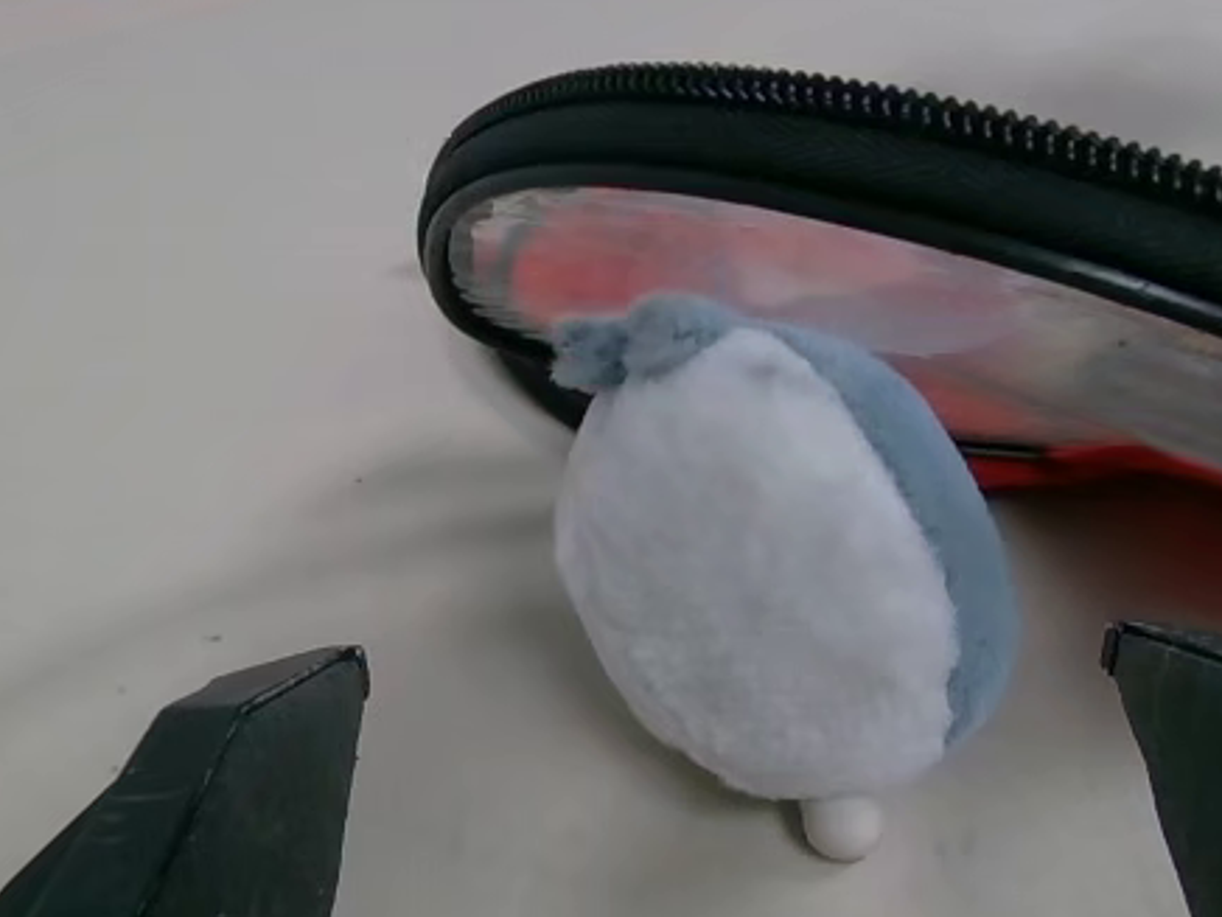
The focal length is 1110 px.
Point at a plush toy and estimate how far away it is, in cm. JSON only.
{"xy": [786, 556], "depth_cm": 14.0}
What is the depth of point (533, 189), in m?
0.14
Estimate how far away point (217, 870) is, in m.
0.07
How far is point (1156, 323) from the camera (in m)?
0.13
